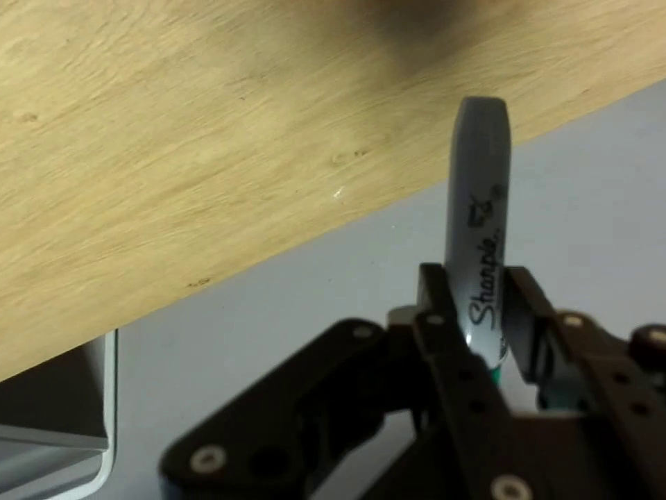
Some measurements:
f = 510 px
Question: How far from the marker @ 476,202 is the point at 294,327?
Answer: Roughly 81.6 cm.

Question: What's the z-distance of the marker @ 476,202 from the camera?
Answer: The marker @ 476,202 sits about 15.3 cm away.

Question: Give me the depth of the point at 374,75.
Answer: 38.7 cm or so.

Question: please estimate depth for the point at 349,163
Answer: Looks like 46.4 cm.

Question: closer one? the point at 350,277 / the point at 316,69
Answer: I'd say the point at 316,69.

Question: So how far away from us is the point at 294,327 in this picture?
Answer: It's about 94.6 cm away.

